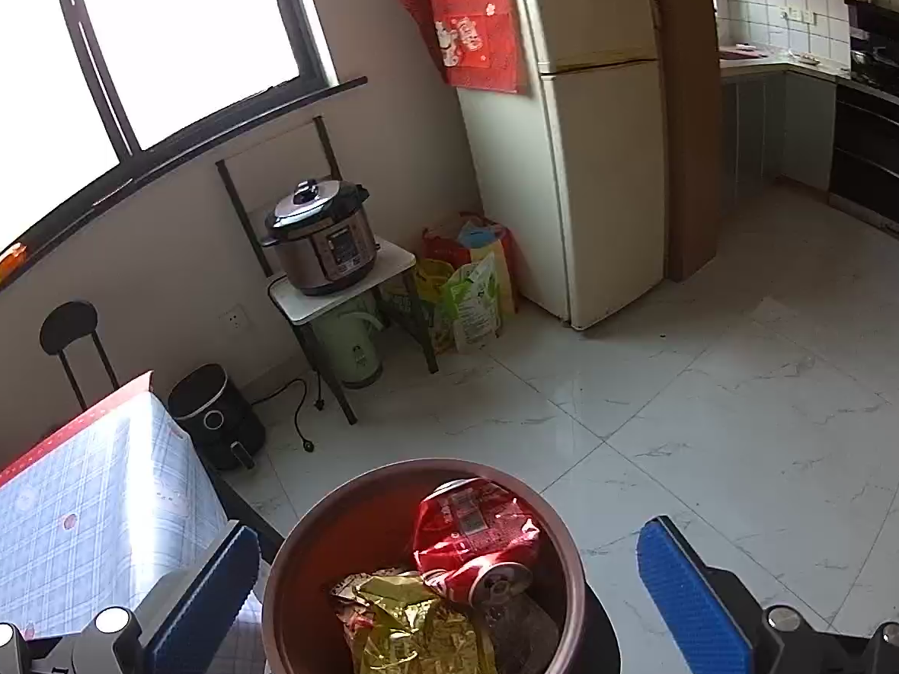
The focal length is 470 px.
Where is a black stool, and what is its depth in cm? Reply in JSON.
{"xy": [75, 319], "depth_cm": 98.2}
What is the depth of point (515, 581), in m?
0.318
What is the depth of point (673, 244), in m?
1.538
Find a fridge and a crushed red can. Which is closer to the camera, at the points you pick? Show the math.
Fridge: pixel (567, 154), depth ≈ 110.7 cm
Crushed red can: pixel (474, 535), depth ≈ 34.6 cm
Depths: 34.6 < 110.7
Closer to the camera: crushed red can
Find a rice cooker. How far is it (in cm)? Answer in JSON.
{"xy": [321, 237], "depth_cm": 111.1}
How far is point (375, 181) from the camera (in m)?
1.498
